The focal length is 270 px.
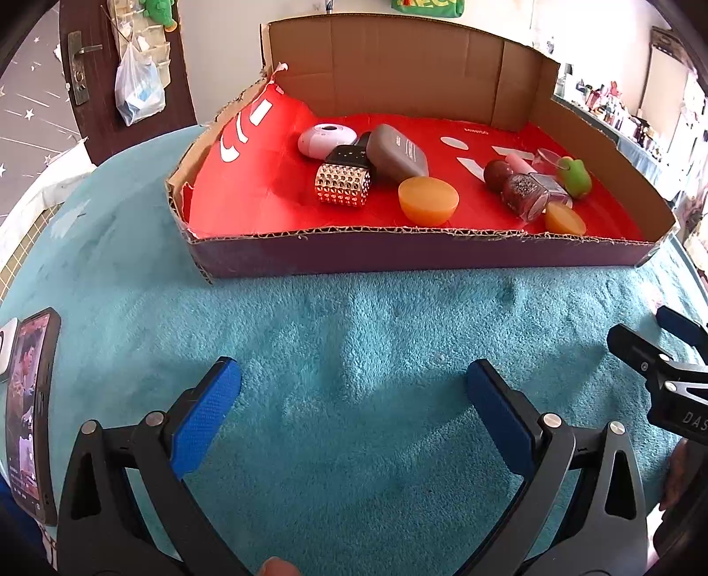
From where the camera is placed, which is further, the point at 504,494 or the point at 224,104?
the point at 224,104

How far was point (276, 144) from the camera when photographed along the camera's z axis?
0.197 m

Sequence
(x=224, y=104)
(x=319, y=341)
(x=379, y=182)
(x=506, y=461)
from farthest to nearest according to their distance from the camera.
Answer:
1. (x=224, y=104)
2. (x=379, y=182)
3. (x=319, y=341)
4. (x=506, y=461)

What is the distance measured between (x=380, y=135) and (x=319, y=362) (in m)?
0.147

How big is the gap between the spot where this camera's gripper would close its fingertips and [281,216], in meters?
0.089

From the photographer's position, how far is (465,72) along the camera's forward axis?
242 mm

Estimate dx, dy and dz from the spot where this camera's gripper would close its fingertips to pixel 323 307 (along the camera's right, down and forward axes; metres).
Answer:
(-0.014, -0.023, 0.001)

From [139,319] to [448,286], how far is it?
177 mm

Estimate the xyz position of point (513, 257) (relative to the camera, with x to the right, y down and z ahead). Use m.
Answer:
(0.088, -0.014, 0.129)

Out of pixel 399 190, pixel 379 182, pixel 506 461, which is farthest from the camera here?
pixel 379 182

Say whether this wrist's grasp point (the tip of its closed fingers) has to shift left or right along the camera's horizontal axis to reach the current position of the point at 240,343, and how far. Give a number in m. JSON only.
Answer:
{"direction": "left", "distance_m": 0.052}

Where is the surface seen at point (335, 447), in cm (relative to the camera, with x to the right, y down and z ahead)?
(-0.6, 6.3, 9.2)

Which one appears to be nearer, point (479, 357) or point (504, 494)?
point (504, 494)

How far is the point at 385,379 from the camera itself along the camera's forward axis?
110mm

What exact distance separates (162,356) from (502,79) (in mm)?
440

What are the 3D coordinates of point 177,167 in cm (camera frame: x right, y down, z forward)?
(-8.0, -5.3, 9.9)

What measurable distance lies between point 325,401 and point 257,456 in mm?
37

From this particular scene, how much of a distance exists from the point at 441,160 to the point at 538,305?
0.156m

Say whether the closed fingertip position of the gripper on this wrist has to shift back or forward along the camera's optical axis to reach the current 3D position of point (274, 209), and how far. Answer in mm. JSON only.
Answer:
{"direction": "forward", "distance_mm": 26}

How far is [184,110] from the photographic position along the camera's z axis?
0.946 metres

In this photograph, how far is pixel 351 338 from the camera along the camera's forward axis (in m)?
0.121

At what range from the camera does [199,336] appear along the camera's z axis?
0.391 ft

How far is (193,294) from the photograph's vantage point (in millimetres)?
135

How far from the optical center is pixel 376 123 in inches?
10.86

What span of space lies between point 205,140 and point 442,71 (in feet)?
0.954

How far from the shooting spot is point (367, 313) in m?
0.129

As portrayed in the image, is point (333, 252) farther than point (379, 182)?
No
